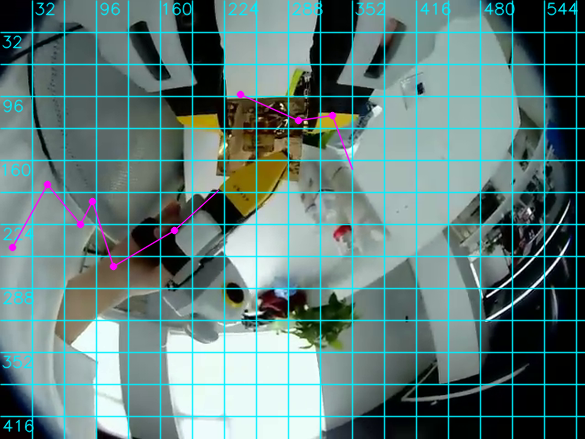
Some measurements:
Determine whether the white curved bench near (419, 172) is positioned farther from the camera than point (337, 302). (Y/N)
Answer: N.
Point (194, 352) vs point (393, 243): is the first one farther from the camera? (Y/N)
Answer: Y.
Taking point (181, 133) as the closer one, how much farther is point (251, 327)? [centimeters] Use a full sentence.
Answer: Taking point (181, 133) as the reference, point (251, 327) is farther away by 111.3 cm.
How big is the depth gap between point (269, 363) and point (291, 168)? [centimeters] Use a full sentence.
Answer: The offset in depth of point (269, 363) relative to point (291, 168) is 158.2 cm.
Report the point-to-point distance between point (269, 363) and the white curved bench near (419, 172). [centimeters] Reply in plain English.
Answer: Straight-line distance, point (269, 363) to the white curved bench near (419, 172): 228.1 cm.
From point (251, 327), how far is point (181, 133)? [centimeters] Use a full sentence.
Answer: The Euclidean distance from point (251, 327) to point (181, 133) measures 153.8 cm.
